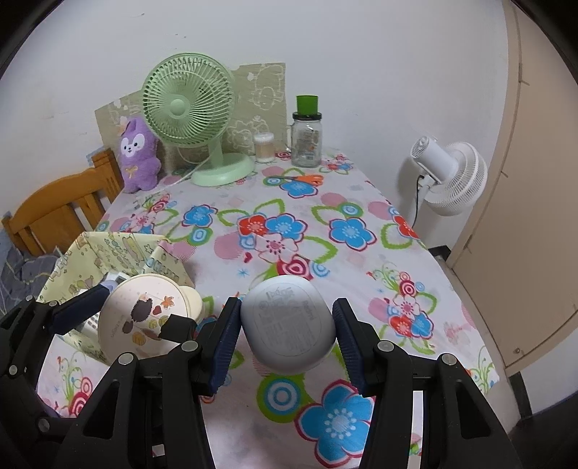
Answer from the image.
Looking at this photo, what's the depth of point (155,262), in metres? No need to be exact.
roughly 0.20 m
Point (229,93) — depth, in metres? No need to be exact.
roughly 0.34 m
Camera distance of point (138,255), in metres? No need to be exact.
roughly 0.24 m
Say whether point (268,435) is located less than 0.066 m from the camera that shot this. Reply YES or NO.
NO
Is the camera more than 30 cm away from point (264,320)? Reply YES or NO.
NO
